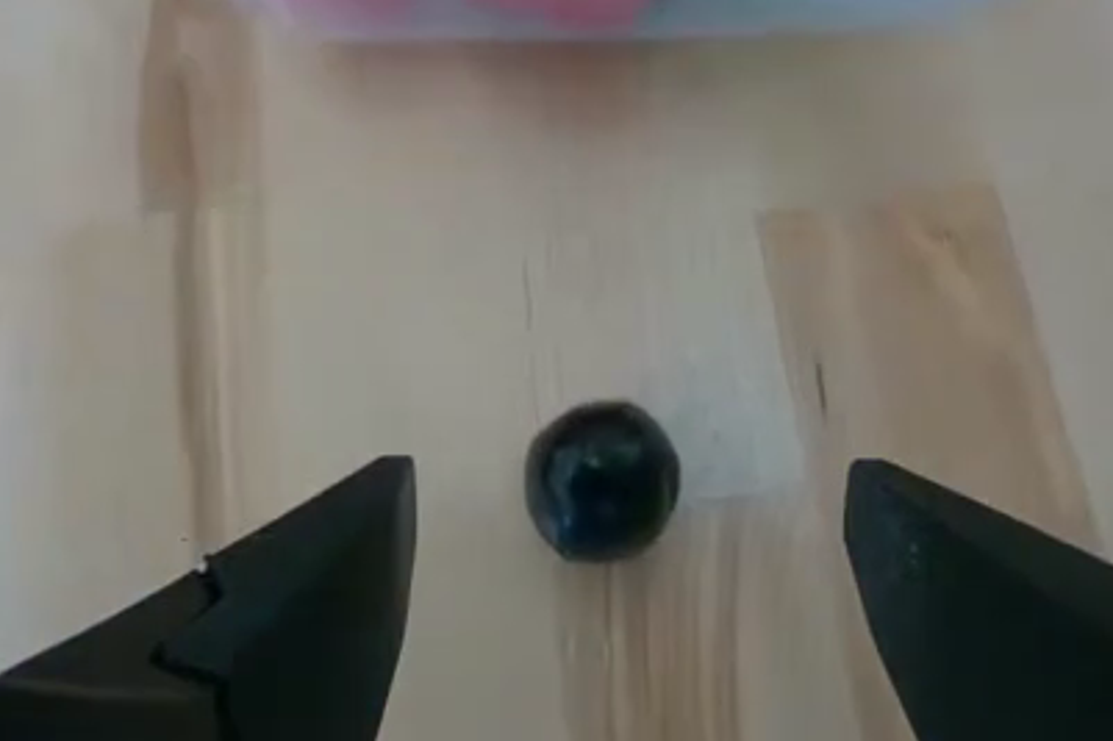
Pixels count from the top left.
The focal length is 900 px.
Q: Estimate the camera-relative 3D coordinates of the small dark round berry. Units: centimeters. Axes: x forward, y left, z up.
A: (13.3, -0.8, -1.8)
